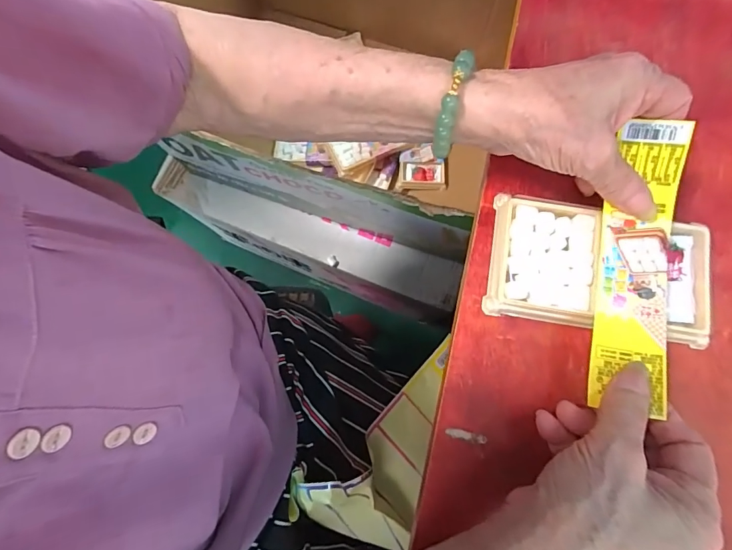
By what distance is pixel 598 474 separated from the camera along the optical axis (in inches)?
6.87

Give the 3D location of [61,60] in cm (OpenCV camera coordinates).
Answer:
(-13.8, -9.7, 18.6)

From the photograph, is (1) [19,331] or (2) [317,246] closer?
(1) [19,331]

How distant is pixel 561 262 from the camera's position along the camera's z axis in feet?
0.838

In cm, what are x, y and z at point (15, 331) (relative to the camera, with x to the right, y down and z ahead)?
(-14.5, 2.3, 17.4)

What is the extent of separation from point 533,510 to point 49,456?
0.735 ft

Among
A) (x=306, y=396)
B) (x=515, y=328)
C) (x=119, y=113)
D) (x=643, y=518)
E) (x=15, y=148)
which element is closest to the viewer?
(x=643, y=518)

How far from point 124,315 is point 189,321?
0.040 meters

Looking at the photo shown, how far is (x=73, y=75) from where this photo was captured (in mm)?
193

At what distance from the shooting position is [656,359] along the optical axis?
22.1cm

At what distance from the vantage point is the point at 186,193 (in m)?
0.697

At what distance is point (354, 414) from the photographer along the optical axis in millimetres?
398

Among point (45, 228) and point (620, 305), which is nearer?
point (45, 228)

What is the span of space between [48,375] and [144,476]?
0.083m

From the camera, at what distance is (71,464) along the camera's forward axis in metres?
0.207

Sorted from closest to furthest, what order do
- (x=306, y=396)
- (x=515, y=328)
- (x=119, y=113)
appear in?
(x=119, y=113) → (x=515, y=328) → (x=306, y=396)

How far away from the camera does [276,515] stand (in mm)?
347

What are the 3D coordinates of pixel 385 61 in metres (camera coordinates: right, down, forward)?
(0.011, -0.119, 0.224)

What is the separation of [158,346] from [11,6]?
165 mm

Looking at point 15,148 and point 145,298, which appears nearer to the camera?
point 15,148

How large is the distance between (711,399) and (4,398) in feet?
1.215

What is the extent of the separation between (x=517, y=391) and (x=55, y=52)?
29.4cm

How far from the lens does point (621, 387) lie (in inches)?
8.33
